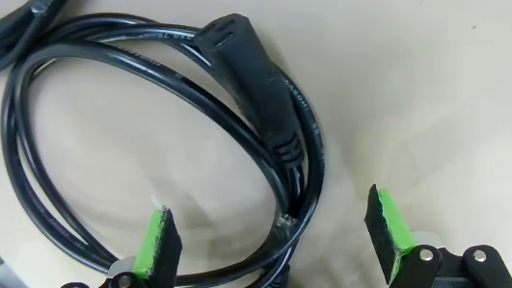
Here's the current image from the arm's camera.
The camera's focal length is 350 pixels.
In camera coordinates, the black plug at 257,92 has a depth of 105 mm.
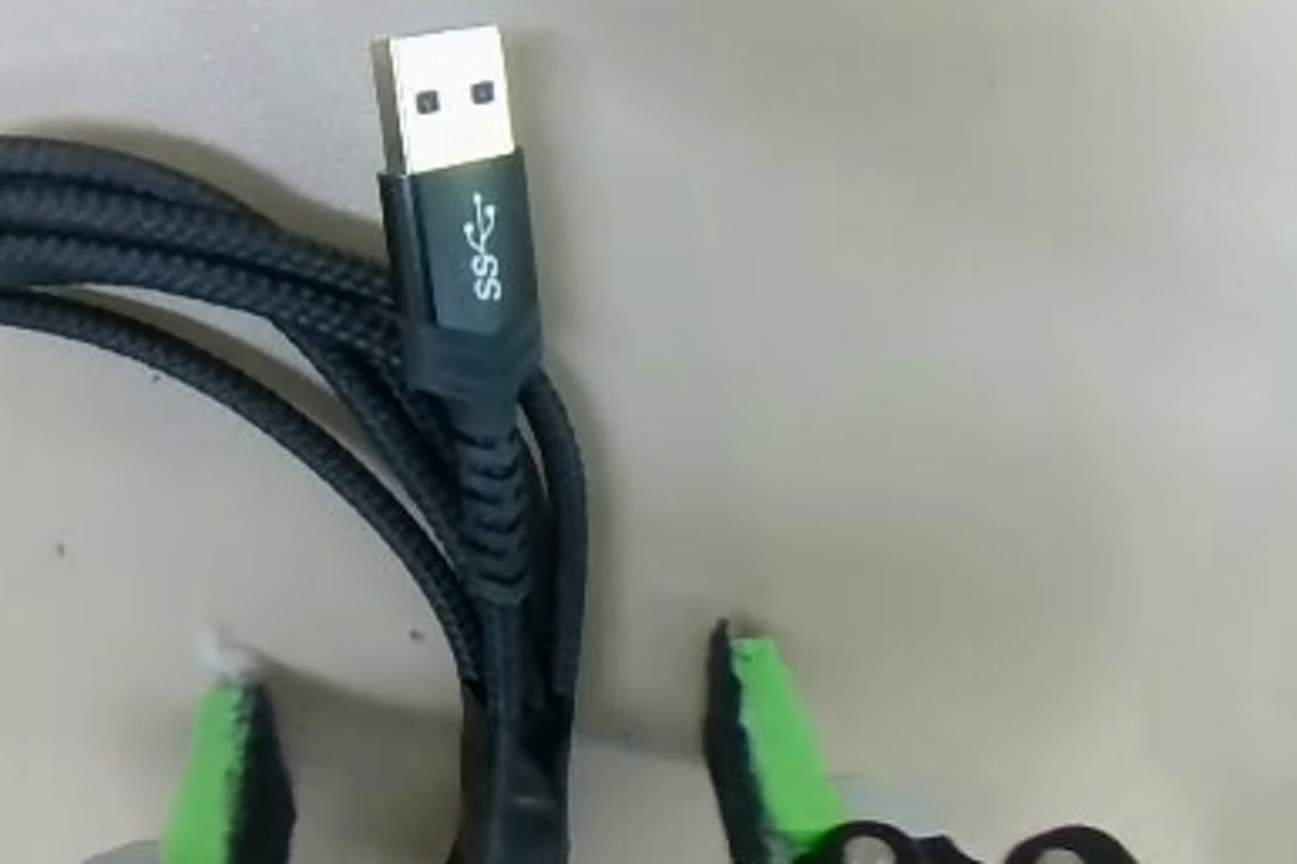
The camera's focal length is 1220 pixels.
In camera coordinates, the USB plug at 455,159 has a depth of 106 mm.
